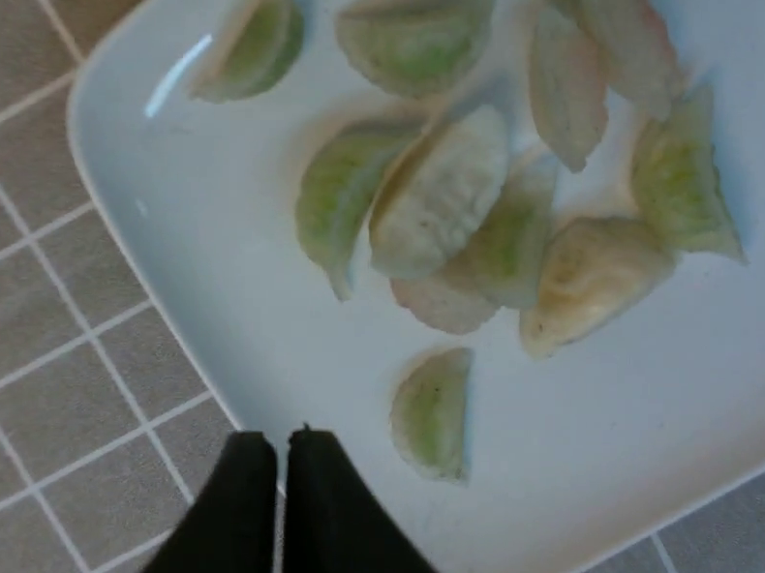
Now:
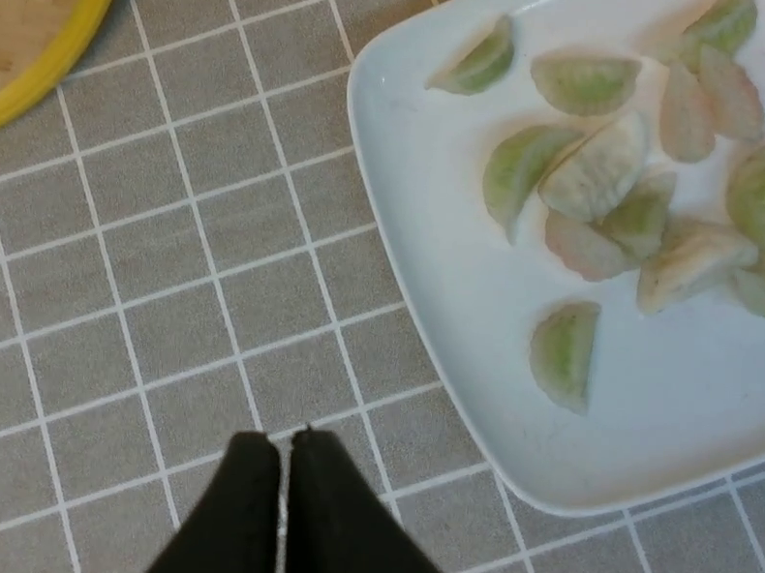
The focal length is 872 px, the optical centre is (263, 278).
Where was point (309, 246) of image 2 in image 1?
[89, 334]
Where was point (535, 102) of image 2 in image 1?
[350, 84]
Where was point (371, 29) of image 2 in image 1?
[94, 5]
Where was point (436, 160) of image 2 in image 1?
[227, 195]
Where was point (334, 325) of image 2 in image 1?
[145, 427]
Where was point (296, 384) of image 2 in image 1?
[112, 507]
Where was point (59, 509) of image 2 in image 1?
out of view
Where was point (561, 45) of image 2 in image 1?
out of view
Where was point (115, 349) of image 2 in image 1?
out of view
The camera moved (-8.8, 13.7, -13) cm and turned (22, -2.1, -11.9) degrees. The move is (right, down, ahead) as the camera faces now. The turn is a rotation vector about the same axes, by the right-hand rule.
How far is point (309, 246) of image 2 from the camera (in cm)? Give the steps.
Match in image 1: (89, 334)
Lens distortion: small
With the camera's turn undone = (89, 334) rotated by (-22, 2.1, 11.9) degrees = (61, 653)
Disparity in y = 653 - 246 = 407 px
Pixels from centre = 653 - 278 = 375 px
Depth = (focal length · move down - pixels from centre · move ahead) / disparity = (872 · 13.7 - 375 · (-13)) / 407 = (11946.4 - (-4875)) / 407 = 16821.4 / 407 = 41.3 cm
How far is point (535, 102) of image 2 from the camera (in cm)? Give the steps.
Match in image 1: (350, 84)
Lens distortion: small
With the camera's turn undone = (350, 84) rotated by (-22, 2.1, 11.9) degrees = (385, 446)
Disparity in y = 446 - 102 = 344 px
Pixels from centre = 446 - 278 = 168 px
Depth = (focal length · move down - pixels from centre · move ahead) / disparity = (872 · 13.7 - 168 · (-13)) / 344 = (11946.4 - (-2184)) / 344 = 14130.4 / 344 = 41.1 cm
